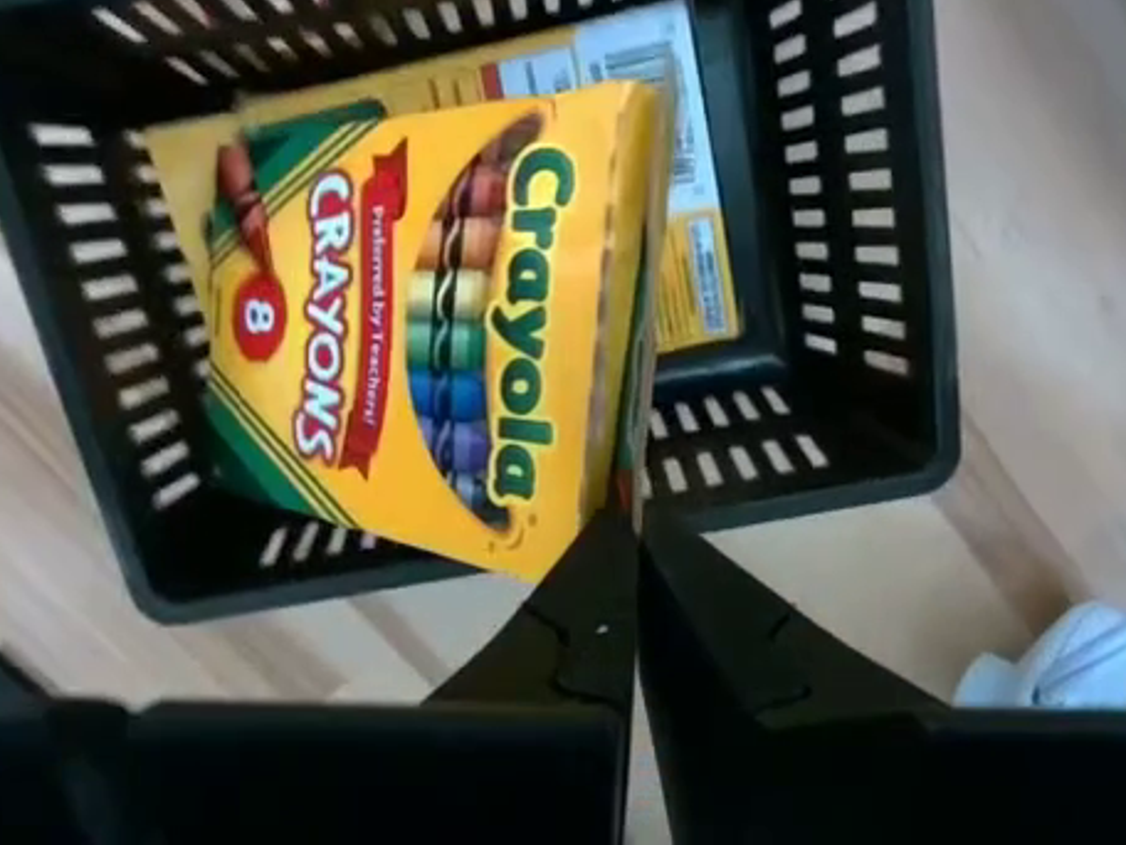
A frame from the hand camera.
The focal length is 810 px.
Input: please estimate depth for the crayon box at (433, 240)
a) 123mm b) 510mm c) 250mm d) 60mm
Output: a) 123mm
Input: What gripper opening do I need for the crayon box at (433, 240)?
a) 67mm b) 137mm
Output: a) 67mm
